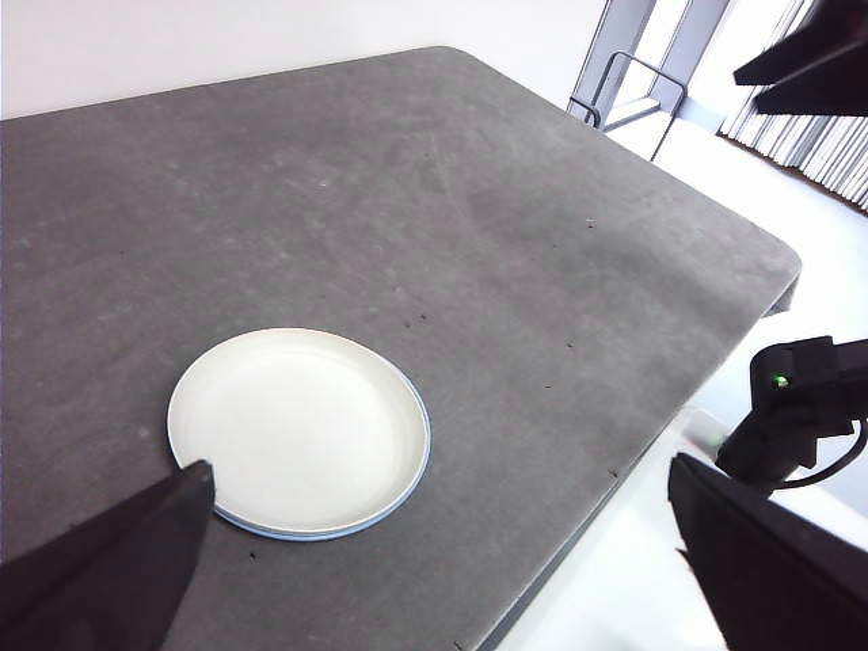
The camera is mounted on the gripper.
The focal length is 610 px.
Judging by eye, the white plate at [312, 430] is 21 inches from the camera.
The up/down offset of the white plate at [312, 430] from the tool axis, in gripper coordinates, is 8 inches down.
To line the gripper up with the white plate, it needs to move 4 inches left.
